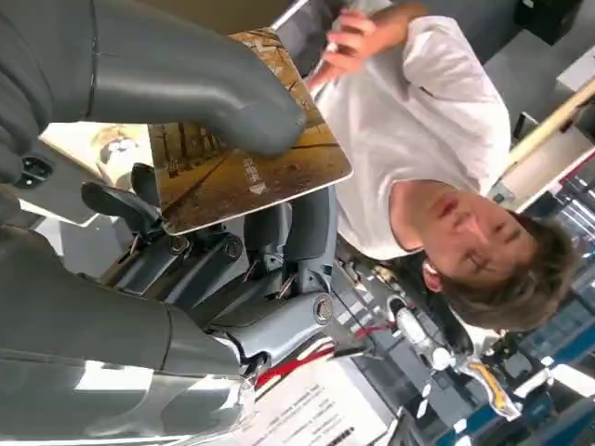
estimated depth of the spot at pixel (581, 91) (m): 2.24
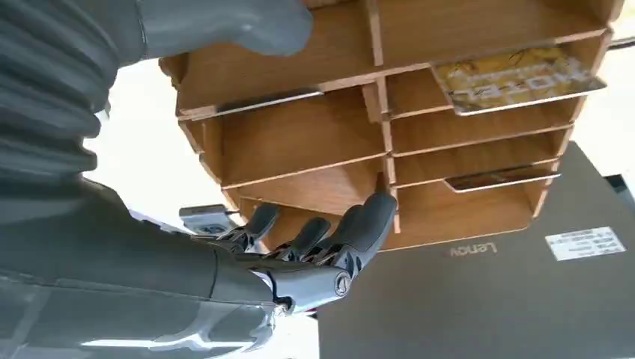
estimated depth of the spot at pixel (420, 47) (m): 0.15
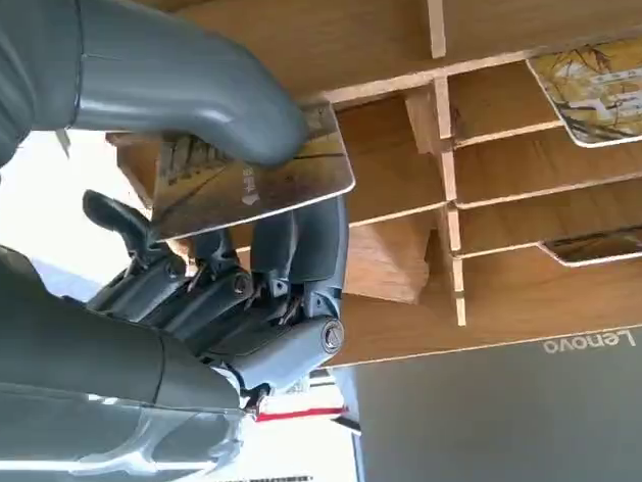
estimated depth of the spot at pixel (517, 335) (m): 0.21
